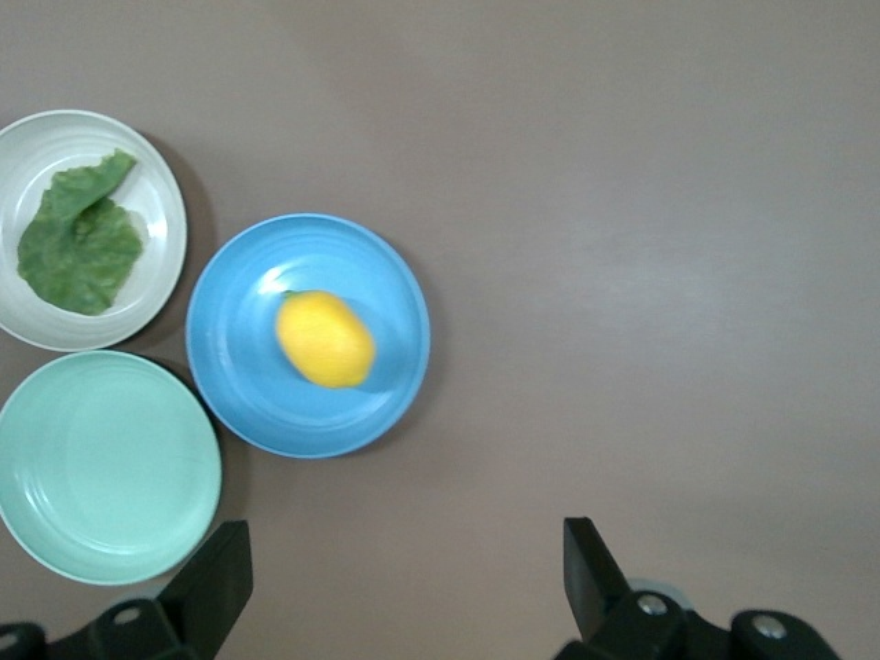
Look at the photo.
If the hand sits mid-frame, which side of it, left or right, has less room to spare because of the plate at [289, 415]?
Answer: left
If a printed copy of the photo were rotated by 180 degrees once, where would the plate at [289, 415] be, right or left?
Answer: right
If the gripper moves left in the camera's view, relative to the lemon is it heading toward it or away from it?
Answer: toward it
